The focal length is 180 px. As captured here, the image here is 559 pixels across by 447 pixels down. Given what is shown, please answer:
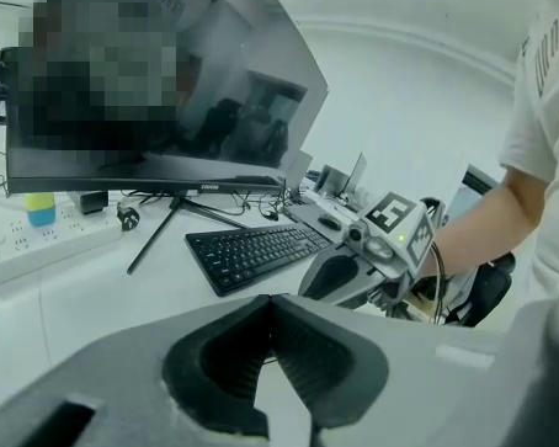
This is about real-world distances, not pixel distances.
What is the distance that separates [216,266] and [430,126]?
2549 mm

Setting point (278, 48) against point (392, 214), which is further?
point (278, 48)

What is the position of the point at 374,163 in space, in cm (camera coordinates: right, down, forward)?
(115.9, -70.8, 203.8)

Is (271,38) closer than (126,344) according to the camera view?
No

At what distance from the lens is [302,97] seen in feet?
1.345

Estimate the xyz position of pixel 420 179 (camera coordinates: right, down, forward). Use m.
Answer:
(1.617, -0.471, 1.812)

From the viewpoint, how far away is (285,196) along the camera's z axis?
3.009ft

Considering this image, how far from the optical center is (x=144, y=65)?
0.438 feet

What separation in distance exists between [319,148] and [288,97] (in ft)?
7.118

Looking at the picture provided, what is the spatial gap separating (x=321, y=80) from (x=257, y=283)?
539 mm

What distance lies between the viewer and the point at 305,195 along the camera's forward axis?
1219mm

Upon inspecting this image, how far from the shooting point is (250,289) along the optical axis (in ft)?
1.031

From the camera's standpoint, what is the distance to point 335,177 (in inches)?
59.29

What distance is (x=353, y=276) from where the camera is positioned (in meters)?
0.216

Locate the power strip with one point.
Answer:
(48, 245)

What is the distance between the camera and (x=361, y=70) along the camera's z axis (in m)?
1.860

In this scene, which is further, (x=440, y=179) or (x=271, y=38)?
(x=440, y=179)

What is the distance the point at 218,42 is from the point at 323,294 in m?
0.358
